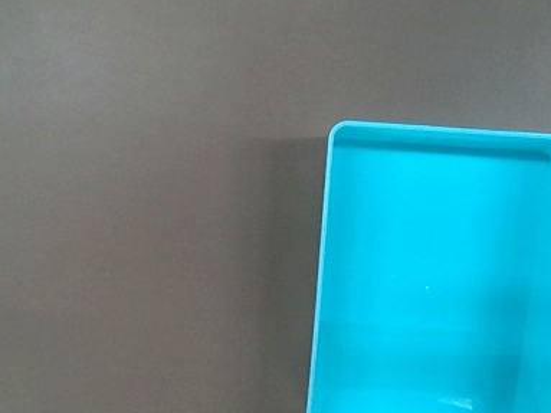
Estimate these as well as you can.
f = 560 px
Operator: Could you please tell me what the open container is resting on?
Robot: The container is resting on a plain, dark grey-brown surface.
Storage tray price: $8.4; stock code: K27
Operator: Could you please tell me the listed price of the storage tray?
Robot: $8.4
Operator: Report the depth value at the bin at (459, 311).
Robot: 22.7 inches
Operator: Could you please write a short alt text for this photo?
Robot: A bright blue open container, partly in view, on a plain grey-brown surface.
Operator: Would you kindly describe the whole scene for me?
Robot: A bright blue, open-topped container with a rounded corner is seen from above, partly cut off by the right and bottom edges of the photo. It appears to be empty and sits on a plain grey-brown surface. A soft shadow falls along its left side.
